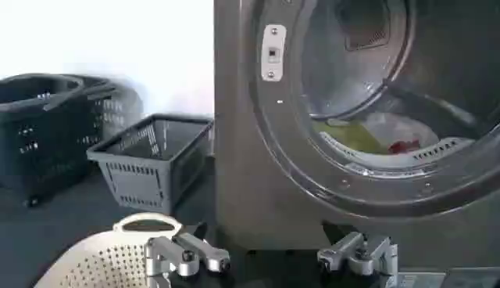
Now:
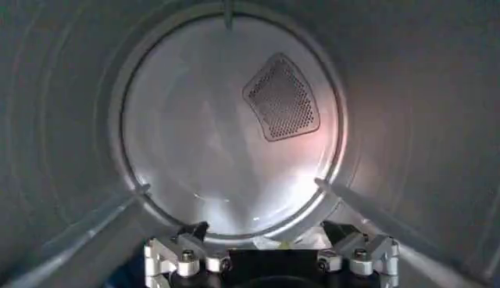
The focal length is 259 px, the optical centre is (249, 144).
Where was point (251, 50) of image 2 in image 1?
out of view
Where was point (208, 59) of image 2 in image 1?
out of view
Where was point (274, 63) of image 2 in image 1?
out of view
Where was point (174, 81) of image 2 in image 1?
out of view
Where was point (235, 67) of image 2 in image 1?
out of view
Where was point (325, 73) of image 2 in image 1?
out of view
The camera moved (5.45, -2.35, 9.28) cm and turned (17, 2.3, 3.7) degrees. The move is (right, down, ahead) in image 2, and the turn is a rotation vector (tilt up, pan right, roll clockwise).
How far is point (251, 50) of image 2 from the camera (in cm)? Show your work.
Match in image 1: out of view, so can't triangulate
Depth: about 70.2 cm
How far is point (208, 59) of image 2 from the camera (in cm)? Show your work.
Match in image 1: out of view, so can't triangulate
Depth: about 70.2 cm
